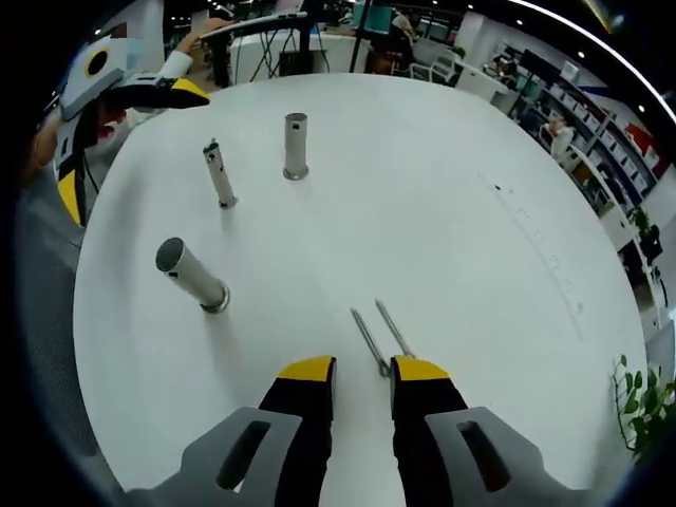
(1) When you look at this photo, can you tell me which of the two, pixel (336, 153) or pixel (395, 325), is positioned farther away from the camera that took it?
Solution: pixel (336, 153)
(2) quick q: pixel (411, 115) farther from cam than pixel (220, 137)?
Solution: yes
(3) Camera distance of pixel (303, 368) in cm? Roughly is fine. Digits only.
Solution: 9
